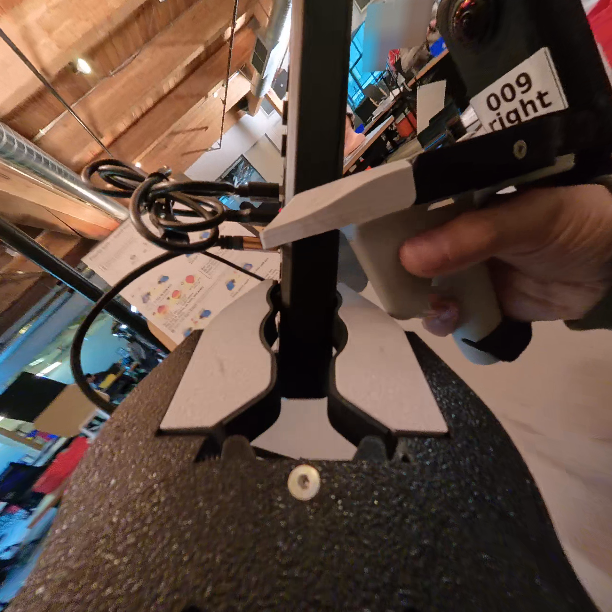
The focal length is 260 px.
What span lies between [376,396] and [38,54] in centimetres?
391.2

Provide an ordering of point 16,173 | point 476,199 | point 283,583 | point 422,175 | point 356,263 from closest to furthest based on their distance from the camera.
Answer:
point 283,583 < point 422,175 < point 476,199 < point 356,263 < point 16,173

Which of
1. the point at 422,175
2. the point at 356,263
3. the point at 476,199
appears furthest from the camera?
the point at 356,263

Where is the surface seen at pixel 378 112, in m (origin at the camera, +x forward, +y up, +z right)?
(4.334, 3.268, 1.230)

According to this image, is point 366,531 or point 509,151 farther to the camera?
point 509,151

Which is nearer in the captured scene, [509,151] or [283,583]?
[283,583]

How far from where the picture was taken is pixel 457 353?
310 millimetres

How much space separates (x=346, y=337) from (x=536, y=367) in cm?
25.6

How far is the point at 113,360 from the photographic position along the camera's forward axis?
5000 millimetres

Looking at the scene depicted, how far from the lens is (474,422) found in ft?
0.208

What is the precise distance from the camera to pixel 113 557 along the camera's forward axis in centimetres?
4.0

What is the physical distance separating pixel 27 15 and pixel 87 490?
4019 mm

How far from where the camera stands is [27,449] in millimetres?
4215

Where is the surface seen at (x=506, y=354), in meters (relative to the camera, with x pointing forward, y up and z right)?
(0.148, -0.028, 0.115)

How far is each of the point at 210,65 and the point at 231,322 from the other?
6.720 metres

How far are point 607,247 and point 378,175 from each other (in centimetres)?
10.2

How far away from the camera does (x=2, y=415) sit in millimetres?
1419

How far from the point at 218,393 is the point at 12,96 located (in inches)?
151.41

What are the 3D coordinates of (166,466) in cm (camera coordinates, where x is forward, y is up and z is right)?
(5.5, -3.4, -3.0)

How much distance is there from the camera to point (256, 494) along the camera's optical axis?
0.156 feet

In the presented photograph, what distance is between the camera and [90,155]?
4235 millimetres

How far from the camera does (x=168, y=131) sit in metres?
4.768
